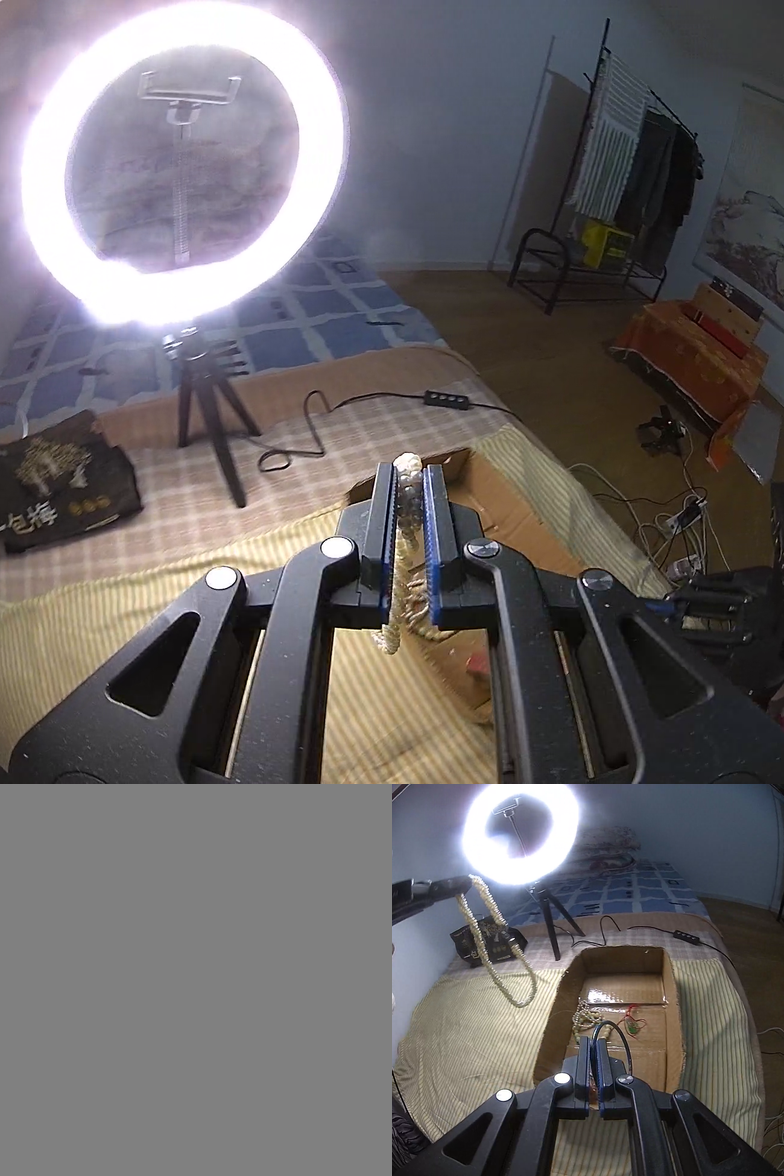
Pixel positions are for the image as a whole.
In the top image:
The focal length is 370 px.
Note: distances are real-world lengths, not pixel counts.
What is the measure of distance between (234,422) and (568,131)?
7.856ft

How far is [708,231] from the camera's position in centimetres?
201.5

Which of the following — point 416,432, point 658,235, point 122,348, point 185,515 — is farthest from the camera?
point 658,235

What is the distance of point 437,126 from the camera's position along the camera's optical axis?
1431 millimetres

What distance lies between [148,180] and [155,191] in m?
0.011

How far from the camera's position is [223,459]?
0.370 metres

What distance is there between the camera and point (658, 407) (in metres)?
1.289

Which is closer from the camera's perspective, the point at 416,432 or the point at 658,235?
the point at 416,432

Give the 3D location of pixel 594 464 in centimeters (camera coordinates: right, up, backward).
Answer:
(60.6, -22.2, -98.8)

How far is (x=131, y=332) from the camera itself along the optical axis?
60.7 cm

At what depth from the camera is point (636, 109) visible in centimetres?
124.3

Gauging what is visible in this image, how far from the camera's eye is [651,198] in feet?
4.996

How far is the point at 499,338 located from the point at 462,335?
167 mm

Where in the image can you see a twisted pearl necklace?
[404, 542]

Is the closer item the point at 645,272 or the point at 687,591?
the point at 687,591

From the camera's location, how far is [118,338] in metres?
0.585

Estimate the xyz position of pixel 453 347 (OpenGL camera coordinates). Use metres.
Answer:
(0.236, 0.172, -1.403)

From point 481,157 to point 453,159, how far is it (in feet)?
0.580
